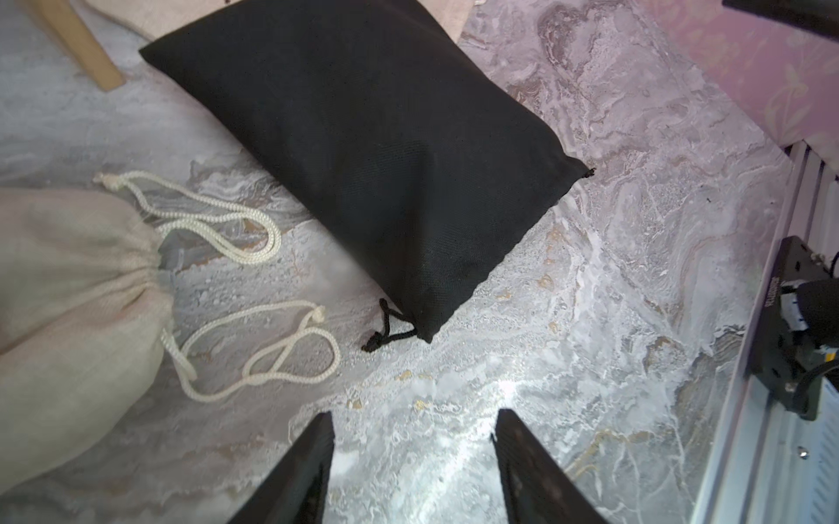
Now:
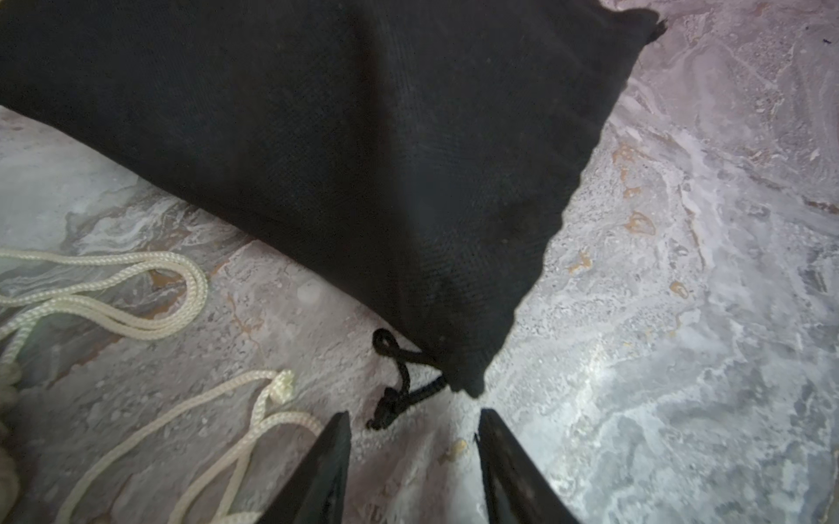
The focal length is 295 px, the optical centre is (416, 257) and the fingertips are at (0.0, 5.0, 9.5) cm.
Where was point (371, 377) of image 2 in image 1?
[367, 324]
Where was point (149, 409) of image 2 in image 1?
[236, 304]
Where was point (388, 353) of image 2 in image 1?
[388, 311]
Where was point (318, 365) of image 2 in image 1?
[338, 307]
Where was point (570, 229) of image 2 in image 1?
[505, 273]
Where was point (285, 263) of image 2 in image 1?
[330, 240]
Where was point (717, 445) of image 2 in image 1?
[540, 412]
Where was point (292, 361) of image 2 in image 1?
[324, 301]
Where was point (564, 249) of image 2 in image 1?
[497, 284]
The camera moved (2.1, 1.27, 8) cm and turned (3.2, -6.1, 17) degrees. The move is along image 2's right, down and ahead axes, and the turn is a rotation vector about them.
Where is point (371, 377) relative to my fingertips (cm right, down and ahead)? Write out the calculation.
Same point in image 1: (367, 324)
Lens distortion: small
Corrected for the turn = (367, 324) rotated by (-3.2, 6.1, -17) degrees = (422, 348)
Disparity in x = 422 - 371 = 51 px
Pixels from centre = 422 - 416 = 6 px
Depth = (focal length · move right - pixels from centre · move ahead) / disparity = (295 · 2.1 - 6 · 8) / 51 = (619.5 - 48) / 51 = 571.5 / 51 = 11.2 cm
Right of the camera ≈ -1.7 cm
Down from the camera ≈ 4.3 cm
From the fingertips = (right, down, depth) - fingertips = (-1.7, 4.3, 11.2) - (0.0, 5.0, 9.5) = (-1.7, -0.7, 1.7) cm
Between the fingers? no
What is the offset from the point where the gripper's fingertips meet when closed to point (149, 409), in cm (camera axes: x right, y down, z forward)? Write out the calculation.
Same point in image 1: (236, 304)
Lens distortion: small
Corrected for the turn = (236, 304) rotated by (-3.2, 6.1, -17) degrees = (297, 362)
Disparity in x = 297 - 149 = 148 px
Pixels from centre = 297 - 416 = -119 px
Depth = (focal length · move right - pixels from centre · move ahead) / disparity = (295 · 2.1 - (-119) · 8) / 148 = (619.5 - (-952)) / 148 = 1571.5 / 148 = 10.6 cm
Right of the camera ≈ -9.6 cm
Down from the camera ≈ 5.1 cm
From the fingertips = (right, down, depth) - fingertips = (-9.6, 5.1, 10.6) - (0.0, 5.0, 9.5) = (-9.6, 0.1, 1.1) cm
Between the fingers? no
